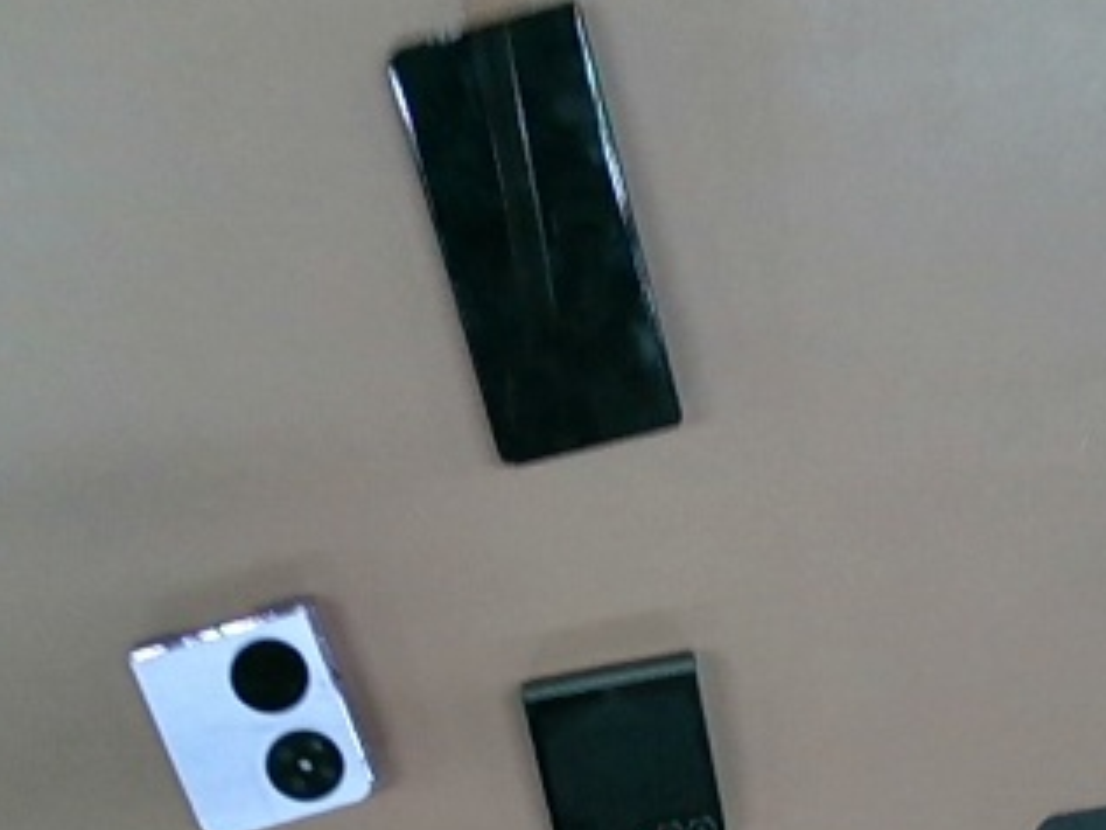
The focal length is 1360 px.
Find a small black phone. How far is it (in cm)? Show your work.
Location: (628, 765)
Edges: (539, 779), (711, 748)
Size in pixels = √((711 - 539)² + (779 - 748)²) = 175 px
Real size ≈ 7.1 cm
Depth = focal length · real size / size in pixels = 1360 · 7.1 / 175 = 55.2 cm
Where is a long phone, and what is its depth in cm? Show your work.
Location: (533, 222)
Edges: (478, 21), (598, 442)
Size in pixels = √((598 - 478)² + (442 - 21)²) = 438 px
Real size ≈ 15.5 cm
Depth = focal length · real size / size in pixels = 1360 · 15.5 / 438 = 48.1 cm
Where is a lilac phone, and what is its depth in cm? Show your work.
Location: (257, 723)
Edges: (218, 628), (291, 822)
Size in pixels = √((291 - 218)² + (822 - 628)²) = 207 px
Real size ≈ 8.5 cm
Depth = focal length · real size / size in pixels = 1360 · 8.5 / 207 = 55.8 cm
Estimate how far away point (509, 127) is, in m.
0.484
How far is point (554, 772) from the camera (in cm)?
55.4
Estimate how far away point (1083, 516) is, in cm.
53.9
